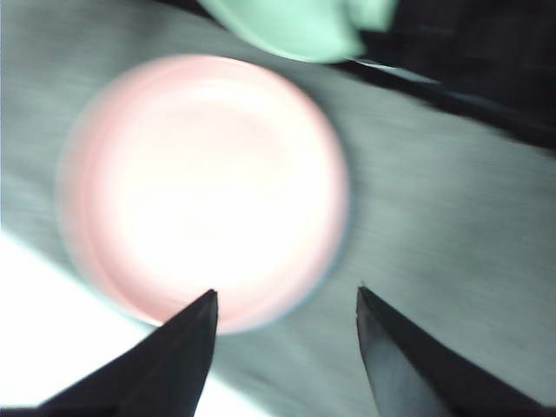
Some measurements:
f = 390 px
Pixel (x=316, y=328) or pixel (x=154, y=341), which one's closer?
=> pixel (x=154, y=341)
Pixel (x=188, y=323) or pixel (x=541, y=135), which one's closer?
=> pixel (x=188, y=323)
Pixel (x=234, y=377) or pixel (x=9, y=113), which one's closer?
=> pixel (x=234, y=377)
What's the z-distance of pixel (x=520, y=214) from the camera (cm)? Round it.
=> 27 cm
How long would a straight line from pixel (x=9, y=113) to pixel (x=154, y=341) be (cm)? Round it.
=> 39 cm
